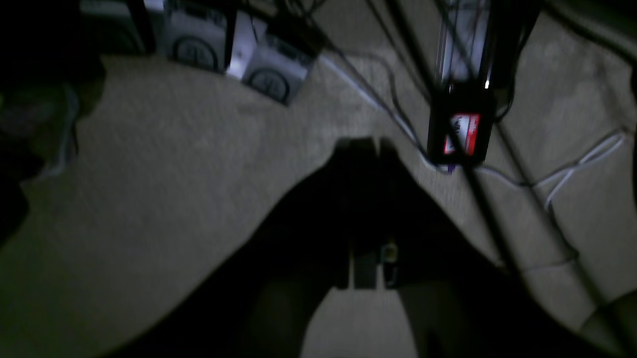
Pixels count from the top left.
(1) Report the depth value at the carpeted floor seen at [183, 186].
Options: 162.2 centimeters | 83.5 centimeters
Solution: 83.5 centimeters
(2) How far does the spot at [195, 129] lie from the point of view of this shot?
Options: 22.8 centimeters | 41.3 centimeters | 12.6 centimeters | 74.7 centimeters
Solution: 74.7 centimeters
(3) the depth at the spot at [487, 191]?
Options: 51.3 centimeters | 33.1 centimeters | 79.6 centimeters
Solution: 79.6 centimeters
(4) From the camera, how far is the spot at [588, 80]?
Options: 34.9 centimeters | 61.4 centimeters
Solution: 61.4 centimeters
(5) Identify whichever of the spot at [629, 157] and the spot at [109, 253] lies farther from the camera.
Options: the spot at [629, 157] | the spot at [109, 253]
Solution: the spot at [109, 253]
